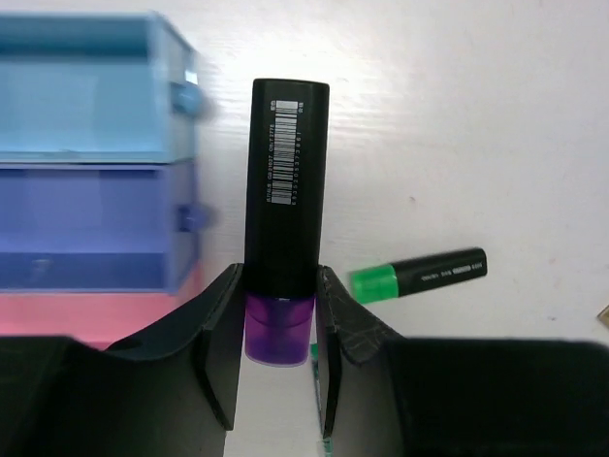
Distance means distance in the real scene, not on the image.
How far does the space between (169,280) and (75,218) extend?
11.6 cm

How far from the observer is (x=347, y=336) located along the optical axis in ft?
0.261

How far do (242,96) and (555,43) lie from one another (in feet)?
0.733

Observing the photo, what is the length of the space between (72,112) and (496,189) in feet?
1.031

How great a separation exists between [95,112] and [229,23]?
0.363 ft

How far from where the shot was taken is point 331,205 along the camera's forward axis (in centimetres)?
28.9

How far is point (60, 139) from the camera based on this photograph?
0.861 feet

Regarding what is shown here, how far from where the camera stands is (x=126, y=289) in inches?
8.68

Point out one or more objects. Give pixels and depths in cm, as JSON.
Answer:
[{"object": "purple-ended highlighter", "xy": [286, 171], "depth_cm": 11.9}, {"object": "light blue tray", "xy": [90, 102], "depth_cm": 25.8}]

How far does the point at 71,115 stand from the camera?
0.852ft

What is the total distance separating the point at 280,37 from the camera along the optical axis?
0.260 m

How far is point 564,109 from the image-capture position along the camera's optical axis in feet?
0.926

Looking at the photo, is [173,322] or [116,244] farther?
[116,244]

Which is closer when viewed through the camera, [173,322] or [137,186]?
[173,322]

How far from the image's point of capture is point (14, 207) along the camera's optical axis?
271mm

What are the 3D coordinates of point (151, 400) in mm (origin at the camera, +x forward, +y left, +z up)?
(54, 22, -25)

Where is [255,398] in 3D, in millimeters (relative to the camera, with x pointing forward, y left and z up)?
(323, 42, -145)
